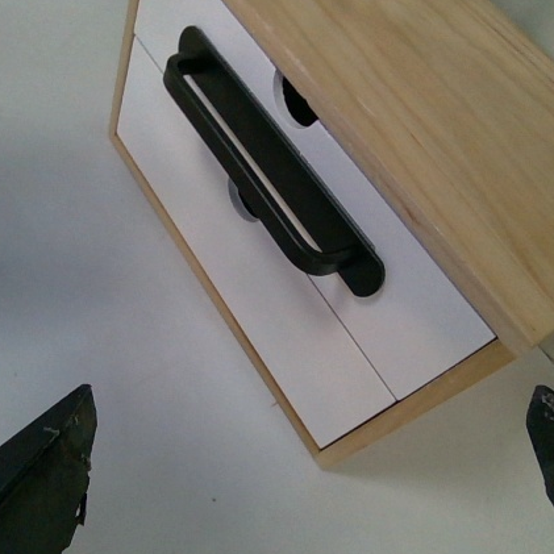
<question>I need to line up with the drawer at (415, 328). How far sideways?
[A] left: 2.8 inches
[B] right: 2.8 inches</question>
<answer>B</answer>
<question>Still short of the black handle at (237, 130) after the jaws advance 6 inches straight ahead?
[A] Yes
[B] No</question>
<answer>A</answer>
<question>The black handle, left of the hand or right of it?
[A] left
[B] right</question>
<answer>A</answer>
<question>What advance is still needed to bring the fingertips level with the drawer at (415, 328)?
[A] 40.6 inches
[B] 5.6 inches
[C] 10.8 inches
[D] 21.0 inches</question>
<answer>B</answer>
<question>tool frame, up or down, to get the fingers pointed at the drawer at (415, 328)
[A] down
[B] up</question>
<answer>A</answer>
